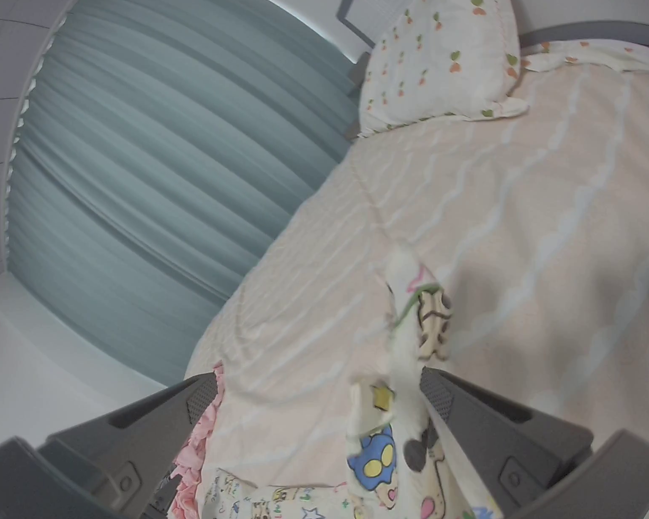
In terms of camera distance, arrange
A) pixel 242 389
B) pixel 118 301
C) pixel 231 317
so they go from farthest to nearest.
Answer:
pixel 118 301
pixel 231 317
pixel 242 389

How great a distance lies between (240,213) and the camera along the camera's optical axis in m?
1.25

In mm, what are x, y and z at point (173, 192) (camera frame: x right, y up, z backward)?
(-902, 410, -1116)

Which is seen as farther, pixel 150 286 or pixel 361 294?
pixel 150 286

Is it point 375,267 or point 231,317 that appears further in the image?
point 231,317

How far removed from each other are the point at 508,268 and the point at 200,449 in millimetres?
658

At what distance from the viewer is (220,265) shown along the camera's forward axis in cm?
137.1

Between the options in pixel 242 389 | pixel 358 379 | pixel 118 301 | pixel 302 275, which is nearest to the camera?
pixel 358 379

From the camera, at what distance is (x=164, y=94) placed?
2.814ft

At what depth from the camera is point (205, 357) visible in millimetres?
866

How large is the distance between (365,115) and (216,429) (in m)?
1.02

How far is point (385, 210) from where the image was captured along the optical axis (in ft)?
1.20

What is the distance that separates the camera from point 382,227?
342 mm

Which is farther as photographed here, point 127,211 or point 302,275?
point 127,211

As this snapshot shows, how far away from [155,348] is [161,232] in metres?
1.20

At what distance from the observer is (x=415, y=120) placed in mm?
469

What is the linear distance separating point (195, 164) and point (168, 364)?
1.88 meters

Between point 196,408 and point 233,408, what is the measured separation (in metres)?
0.42

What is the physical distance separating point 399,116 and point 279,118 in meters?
0.81

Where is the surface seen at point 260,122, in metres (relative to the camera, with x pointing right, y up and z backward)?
(-0.340, 0.747, -1.047)

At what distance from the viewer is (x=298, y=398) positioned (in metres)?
0.26

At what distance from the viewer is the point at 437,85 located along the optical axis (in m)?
0.32

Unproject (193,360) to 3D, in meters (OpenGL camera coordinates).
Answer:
(-0.767, -0.596, -1.082)
